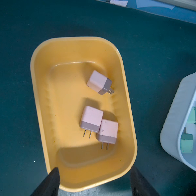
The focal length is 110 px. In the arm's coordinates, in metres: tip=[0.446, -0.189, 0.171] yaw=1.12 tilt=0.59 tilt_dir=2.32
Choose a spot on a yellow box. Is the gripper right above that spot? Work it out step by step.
Yellow box: at (41, 84)
Where the gripper would land: (78, 133)
Error right in the image ≈ -0.071 m
Error up in the image ≈ 0.090 m
Image right, in the arm's axes = (cos(yaw), sin(yaw)) = (cos(1.12), sin(1.12)) = (0.436, 0.900)
Image up, in the arm's axes = (-sin(yaw), cos(yaw)) = (-0.900, 0.436)
Move = error right × image right + error up × image up = -0.071 × (0.436, 0.900) + 0.090 × (-0.900, 0.436) = (-0.112, -0.025) m
New position = tip + move = (0.446, -0.189) + (-0.112, -0.025) = (0.334, -0.214) m
Length of the move = √((-0.112)² + (-0.025)²) = 0.115 m
Lined up (within 0.02 m)? 0.115 ≥ 0.02, so no
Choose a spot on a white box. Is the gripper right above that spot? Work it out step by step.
White box: at (174, 118)
Where the gripper would land: (78, 133)
Error right in the image ≈ 0.224 m
Error up in the image ≈ 0.028 m
Image right, in the arm's axes = (cos(yaw), sin(yaw)) = (cos(1.12), sin(1.12)) = (0.436, 0.900)
Image up, in the arm's axes = (-sin(yaw), cos(yaw)) = (-0.900, 0.436)
Move = error right × image right + error up × image up = 0.224 × (0.436, 0.900) + 0.028 × (-0.900, 0.436) = (0.072, 0.214) m
New position = tip + move = (0.446, -0.189) + (0.072, 0.214) = (0.518, 0.025) m
Length of the move = √(0.072² + 0.214²) = 0.226 m
Lined up (within 0.02 m)? 0.226 ≥ 0.02, so no
